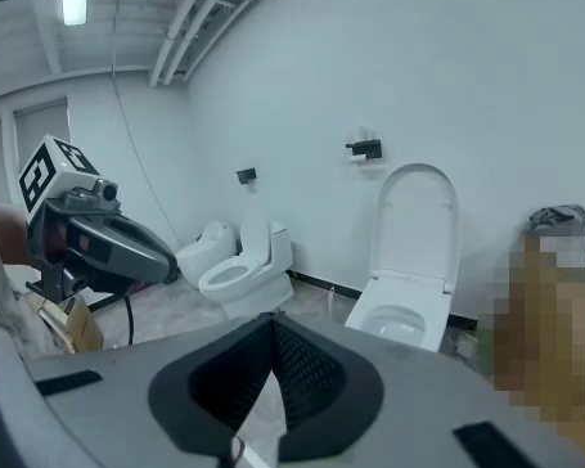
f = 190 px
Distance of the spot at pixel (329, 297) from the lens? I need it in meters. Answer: 1.042 m, roughly.
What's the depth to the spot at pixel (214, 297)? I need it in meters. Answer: Looks like 1.196 m.
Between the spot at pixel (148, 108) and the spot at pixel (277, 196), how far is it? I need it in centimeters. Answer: roughly 204.3 cm
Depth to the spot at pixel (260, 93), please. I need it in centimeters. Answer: Roughly 135.8 cm from the viewpoint.
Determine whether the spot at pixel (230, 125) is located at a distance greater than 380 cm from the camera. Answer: Nope.
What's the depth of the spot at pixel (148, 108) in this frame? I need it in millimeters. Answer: I'd estimate 1768 mm.
